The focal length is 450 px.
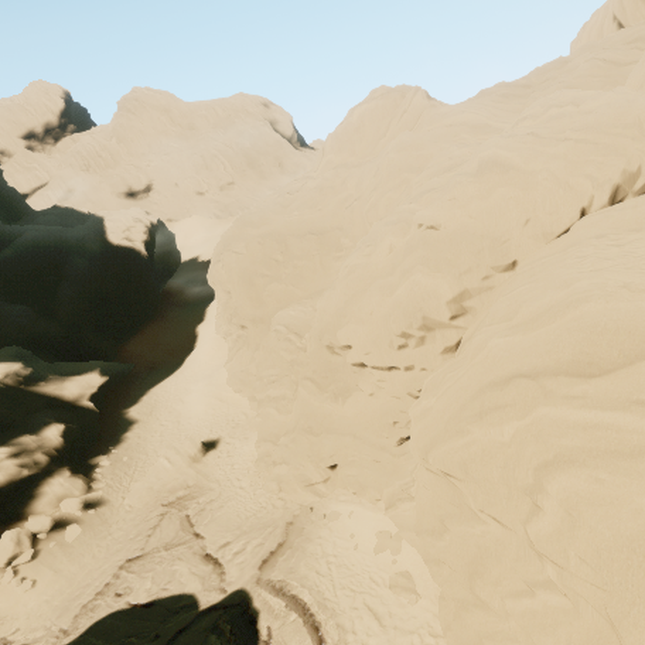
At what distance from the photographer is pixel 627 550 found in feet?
21.6

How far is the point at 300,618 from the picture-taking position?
15.0 meters

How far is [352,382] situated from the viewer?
20.3 meters

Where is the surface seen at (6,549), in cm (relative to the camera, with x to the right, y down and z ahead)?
(-1411, 1020, 2009)

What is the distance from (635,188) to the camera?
1308 cm

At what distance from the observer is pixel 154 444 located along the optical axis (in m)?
29.3

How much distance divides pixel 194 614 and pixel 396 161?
20965 mm

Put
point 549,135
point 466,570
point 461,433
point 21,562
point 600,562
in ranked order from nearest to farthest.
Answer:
point 600,562 → point 461,433 → point 466,570 → point 549,135 → point 21,562

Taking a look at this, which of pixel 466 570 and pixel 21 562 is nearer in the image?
pixel 466 570

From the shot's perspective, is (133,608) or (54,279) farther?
(54,279)

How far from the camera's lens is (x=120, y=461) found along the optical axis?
90.6ft

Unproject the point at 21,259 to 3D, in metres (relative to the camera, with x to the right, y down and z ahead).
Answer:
(-28.95, -5.96, 45.16)

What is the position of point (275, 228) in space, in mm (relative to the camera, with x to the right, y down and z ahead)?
(-2957, -5944, 29500)

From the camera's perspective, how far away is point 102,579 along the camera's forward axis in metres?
19.2

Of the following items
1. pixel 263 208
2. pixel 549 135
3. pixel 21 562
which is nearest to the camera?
pixel 549 135

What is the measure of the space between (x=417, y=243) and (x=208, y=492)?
16.2 m

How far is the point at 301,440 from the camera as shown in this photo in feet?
70.2

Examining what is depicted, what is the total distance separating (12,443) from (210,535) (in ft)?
44.1

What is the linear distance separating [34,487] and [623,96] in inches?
1201

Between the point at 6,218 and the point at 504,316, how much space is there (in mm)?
64124

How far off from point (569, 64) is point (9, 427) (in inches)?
1480

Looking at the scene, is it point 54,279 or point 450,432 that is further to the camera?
point 54,279

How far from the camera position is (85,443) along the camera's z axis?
29.2 metres
